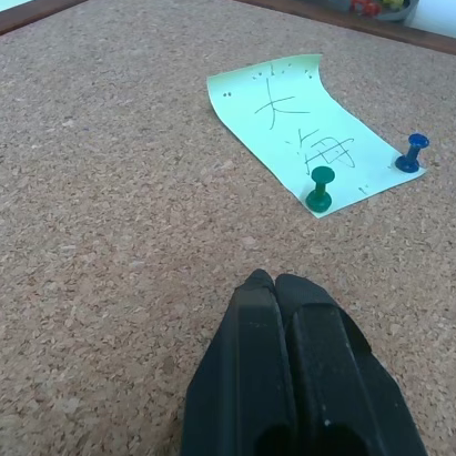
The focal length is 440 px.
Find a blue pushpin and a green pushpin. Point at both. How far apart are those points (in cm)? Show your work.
Blue pushpin: pixel (414, 152), depth: about 14.6 cm
Green pushpin: pixel (320, 190), depth: about 13.0 cm
Offset in the image plane: about 3.8 cm
Depth offset = 14.6 - 13.0 = 1.6 cm
Straight-line distance = sqrt(offset in the image plane^2 + depth offset^2) = sqrt(3.8^2 + 1.6^2) = 4.1 cm
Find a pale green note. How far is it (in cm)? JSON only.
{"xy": [312, 129], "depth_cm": 16.5}
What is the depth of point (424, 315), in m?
0.110
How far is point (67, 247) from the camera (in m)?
0.116
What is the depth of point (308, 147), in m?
0.156
